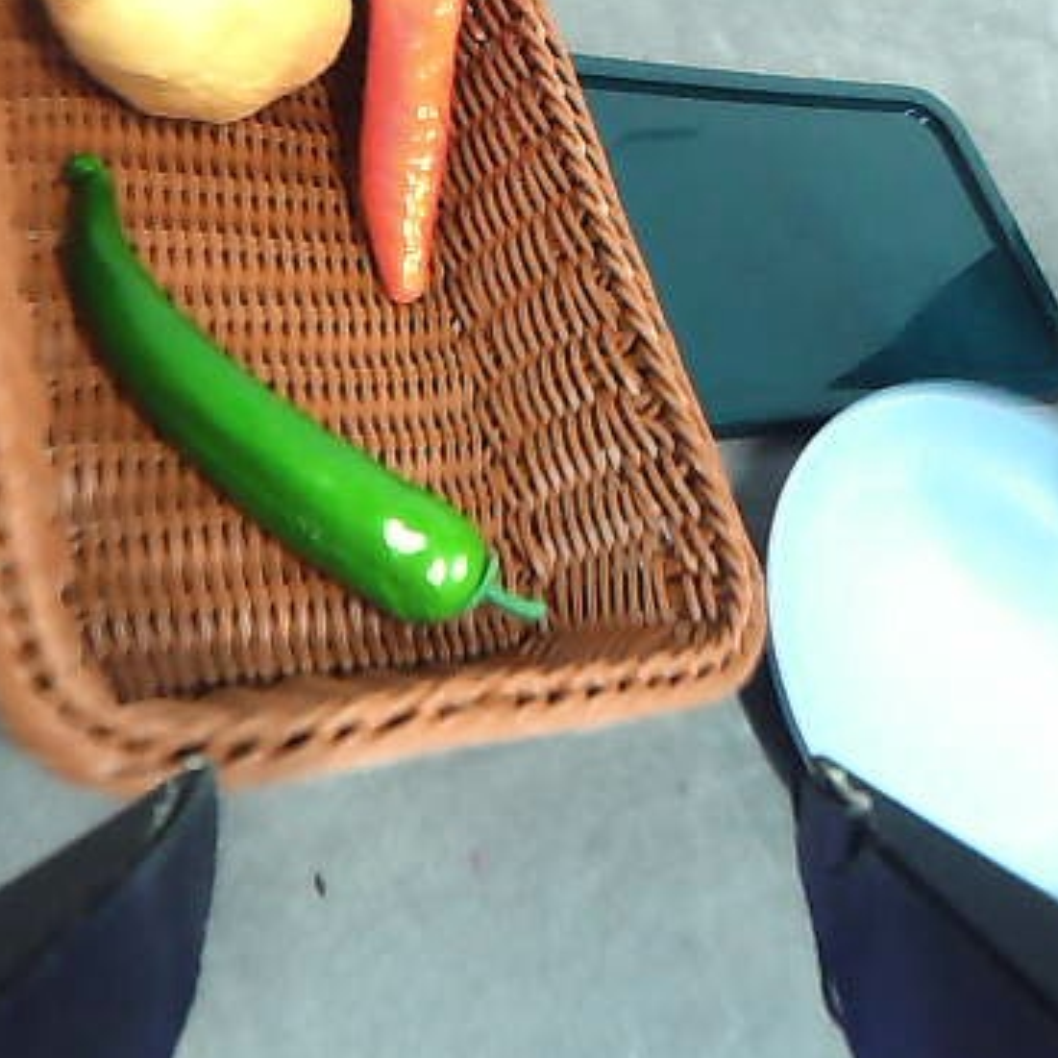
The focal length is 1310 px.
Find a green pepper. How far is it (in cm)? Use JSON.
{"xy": [379, 531], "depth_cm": 31.6}
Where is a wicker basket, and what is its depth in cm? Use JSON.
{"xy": [148, 638], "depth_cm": 31.2}
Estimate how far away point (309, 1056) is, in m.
0.299
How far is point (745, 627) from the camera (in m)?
0.329
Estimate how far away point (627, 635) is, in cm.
33.3
